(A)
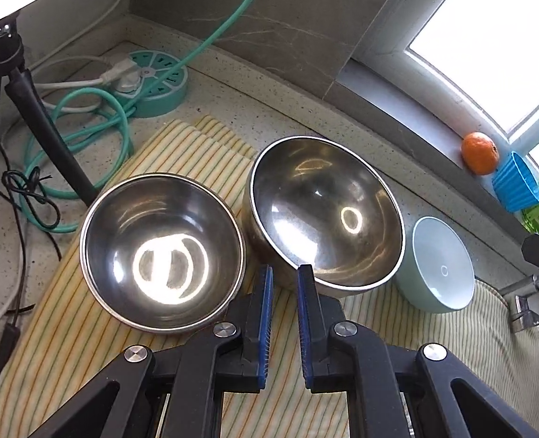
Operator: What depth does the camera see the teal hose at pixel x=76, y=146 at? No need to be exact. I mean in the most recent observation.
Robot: Approximately 261 mm.
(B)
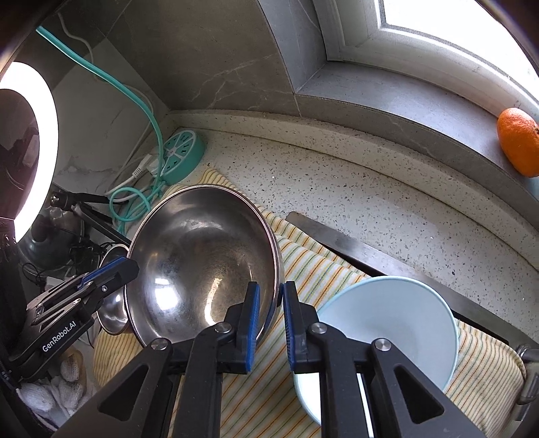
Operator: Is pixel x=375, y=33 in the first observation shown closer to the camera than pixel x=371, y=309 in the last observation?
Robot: No.
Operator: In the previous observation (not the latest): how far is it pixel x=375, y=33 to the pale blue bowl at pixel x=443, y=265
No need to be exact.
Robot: Approximately 362 mm.
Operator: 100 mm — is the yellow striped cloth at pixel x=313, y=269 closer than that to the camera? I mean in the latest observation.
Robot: No.
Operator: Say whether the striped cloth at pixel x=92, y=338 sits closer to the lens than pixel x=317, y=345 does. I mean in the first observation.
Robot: No.
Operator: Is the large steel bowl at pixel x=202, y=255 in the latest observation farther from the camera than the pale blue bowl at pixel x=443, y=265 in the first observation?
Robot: No.
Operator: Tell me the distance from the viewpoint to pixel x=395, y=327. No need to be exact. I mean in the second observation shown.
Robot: Approximately 116 mm.
